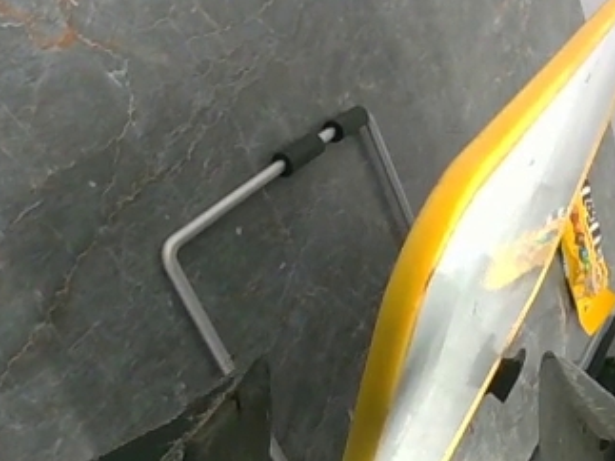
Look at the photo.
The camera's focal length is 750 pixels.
> Depth estimate for point (530, 31), please. Give it in inches. Reply in plain English.
Close to 23 inches.
> How far back from the lens is point (227, 368)? Give it in inches. Reply in plain English.
Approximately 10 inches.
> Seen from the camera, which is farther off, point (305, 446) or point (549, 8)? Reply in plain English.
Point (549, 8) sits farther back.
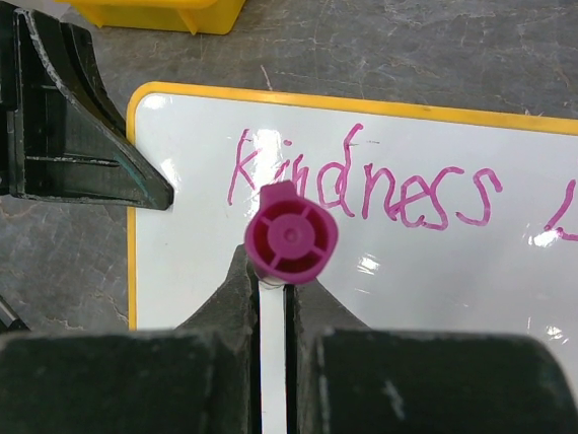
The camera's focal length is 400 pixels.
> Depth estimate for point (44, 295), please. Give it in inches. Reply in plain English.
Close to 15 inches.
> How far back from the lens is point (74, 55)? Give it in inches. Reply in plain English.
Approximately 9 inches.
> Seen from the camera, which is farther off, point (54, 154) or point (369, 147)? Reply in plain English.
Point (54, 154) sits farther back.
